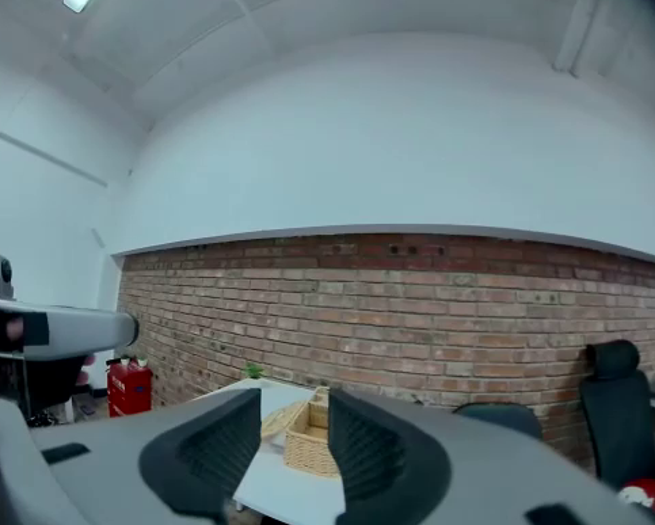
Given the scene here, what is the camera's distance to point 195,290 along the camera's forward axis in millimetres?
1029

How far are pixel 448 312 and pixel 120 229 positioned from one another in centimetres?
240.3

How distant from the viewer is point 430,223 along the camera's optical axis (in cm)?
70.0

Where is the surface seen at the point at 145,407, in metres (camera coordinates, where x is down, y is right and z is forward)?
(0.973, -1.213, 0.845)

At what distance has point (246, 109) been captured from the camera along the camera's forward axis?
116.3 centimetres

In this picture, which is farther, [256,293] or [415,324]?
[256,293]

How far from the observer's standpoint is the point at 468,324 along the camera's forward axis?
27.39 inches

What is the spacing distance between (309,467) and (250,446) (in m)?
0.377

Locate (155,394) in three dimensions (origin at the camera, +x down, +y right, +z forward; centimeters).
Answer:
(87.6, -114.4, 90.8)

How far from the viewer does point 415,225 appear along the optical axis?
72.3cm

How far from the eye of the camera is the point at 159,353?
98.3cm

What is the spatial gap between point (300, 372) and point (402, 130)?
3.720 ft

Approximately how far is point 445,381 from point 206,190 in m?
1.469

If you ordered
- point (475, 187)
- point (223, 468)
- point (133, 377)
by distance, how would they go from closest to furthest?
point (223, 468), point (475, 187), point (133, 377)

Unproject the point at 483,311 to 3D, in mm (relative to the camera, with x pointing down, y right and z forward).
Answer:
(169, 604, 695)

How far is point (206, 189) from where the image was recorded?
103.1 cm

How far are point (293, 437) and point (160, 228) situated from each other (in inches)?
55.02

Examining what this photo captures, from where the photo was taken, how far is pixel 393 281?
2.643ft

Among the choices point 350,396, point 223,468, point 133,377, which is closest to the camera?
point 223,468

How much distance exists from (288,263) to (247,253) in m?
0.248

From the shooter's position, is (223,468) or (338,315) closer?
(223,468)

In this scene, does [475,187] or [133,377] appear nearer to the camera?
[475,187]

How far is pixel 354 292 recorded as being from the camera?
2.722 ft
